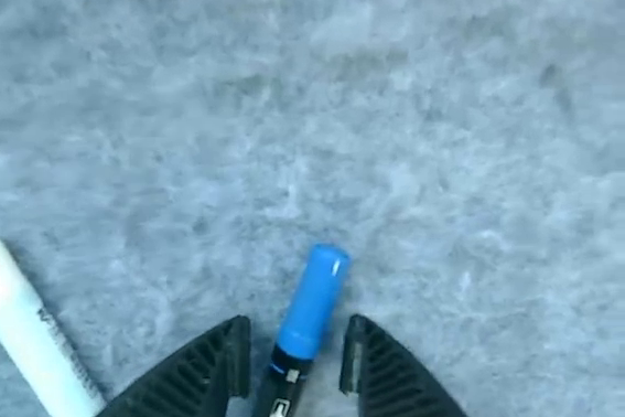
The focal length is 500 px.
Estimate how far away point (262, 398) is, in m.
0.12
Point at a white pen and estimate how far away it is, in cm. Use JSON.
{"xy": [19, 327], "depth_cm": 11.6}
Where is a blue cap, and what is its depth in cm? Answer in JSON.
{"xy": [311, 293], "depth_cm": 11.2}
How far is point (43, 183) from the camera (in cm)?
11.5
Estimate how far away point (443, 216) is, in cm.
11.1
